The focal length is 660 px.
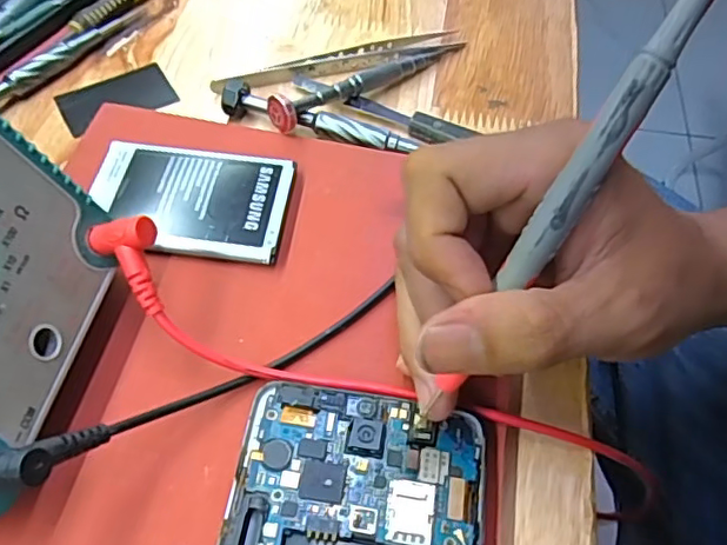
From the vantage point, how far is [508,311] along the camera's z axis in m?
0.174

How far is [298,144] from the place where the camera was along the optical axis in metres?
0.294

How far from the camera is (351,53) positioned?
330 millimetres

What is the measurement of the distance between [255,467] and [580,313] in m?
0.110

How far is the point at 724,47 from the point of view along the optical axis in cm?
149.1

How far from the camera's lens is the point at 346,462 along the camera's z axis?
210 mm

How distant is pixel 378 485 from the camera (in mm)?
207

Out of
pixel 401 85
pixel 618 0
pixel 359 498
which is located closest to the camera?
pixel 359 498

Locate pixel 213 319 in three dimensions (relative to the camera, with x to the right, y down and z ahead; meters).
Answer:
(-0.056, 0.017, 0.245)

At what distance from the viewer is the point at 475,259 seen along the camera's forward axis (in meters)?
0.184

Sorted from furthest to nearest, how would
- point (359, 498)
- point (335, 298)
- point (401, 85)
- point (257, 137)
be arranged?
1. point (401, 85)
2. point (257, 137)
3. point (335, 298)
4. point (359, 498)

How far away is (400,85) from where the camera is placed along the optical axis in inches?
12.87

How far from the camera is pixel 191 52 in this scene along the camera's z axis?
33.9cm

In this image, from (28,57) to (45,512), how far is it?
0.707 ft

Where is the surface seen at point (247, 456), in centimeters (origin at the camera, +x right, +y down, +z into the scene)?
(-3.7, 5.9, 21.1)

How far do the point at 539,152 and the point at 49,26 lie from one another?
0.267m

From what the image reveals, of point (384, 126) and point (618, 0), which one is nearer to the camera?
point (384, 126)

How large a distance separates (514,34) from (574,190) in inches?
8.44

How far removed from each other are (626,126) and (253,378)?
140mm

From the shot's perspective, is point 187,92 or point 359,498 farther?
point 187,92

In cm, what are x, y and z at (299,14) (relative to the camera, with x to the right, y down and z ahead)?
(-3.5, -14.1, 36.0)

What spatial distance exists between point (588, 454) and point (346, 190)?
5.53 inches

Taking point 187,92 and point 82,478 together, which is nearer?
point 82,478
